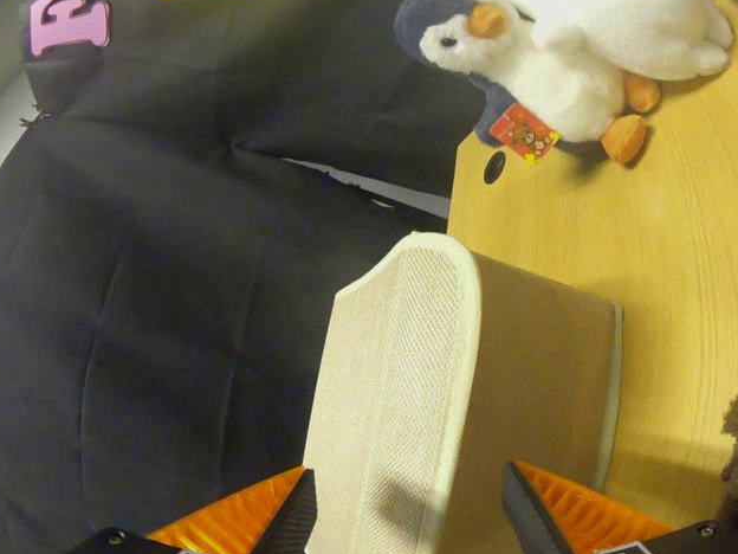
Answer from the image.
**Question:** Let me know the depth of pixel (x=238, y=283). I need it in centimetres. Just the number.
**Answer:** 87.6

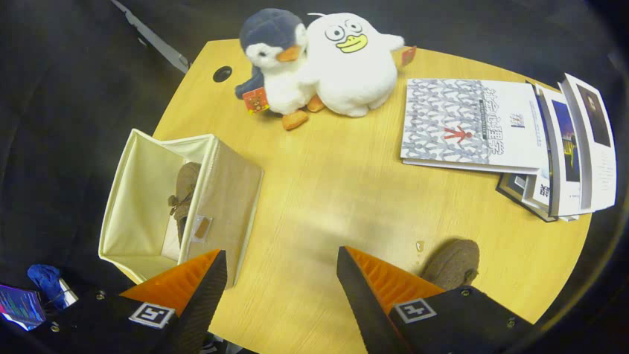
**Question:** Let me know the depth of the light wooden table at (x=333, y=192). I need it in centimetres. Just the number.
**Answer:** 40.9

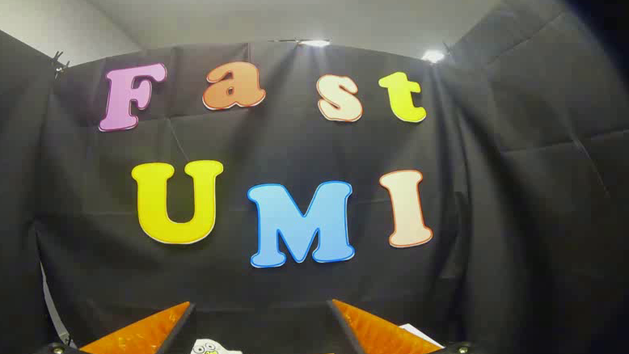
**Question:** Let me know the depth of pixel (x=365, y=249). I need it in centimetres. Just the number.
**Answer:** 83.0

